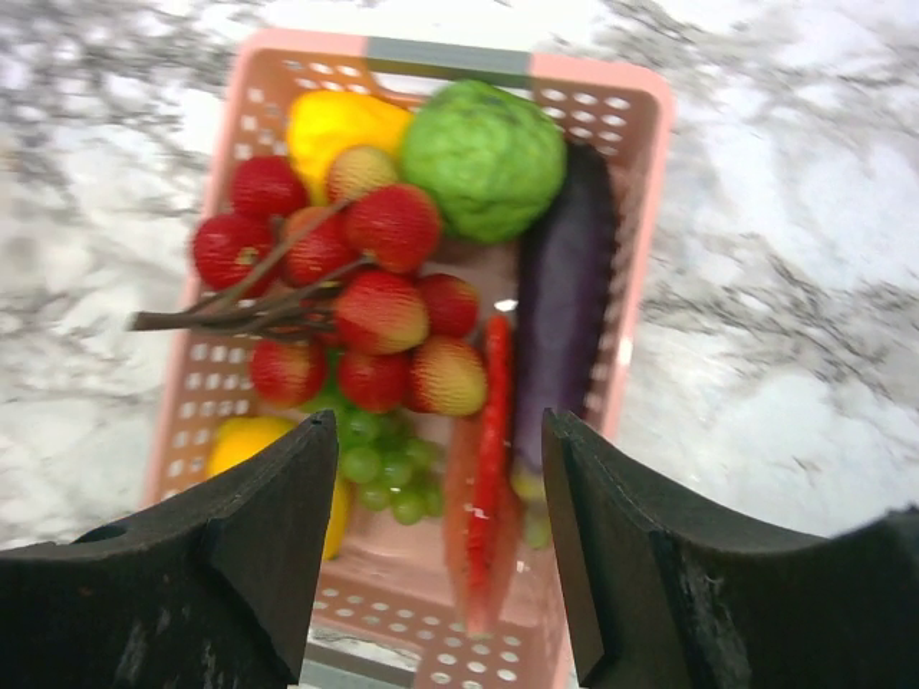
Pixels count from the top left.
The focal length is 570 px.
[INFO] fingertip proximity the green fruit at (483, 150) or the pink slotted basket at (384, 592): The green fruit.
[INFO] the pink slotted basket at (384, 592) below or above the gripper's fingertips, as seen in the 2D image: Below.
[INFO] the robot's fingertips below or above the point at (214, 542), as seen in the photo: Above.
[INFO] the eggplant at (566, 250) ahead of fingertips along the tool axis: 5.3 inches.
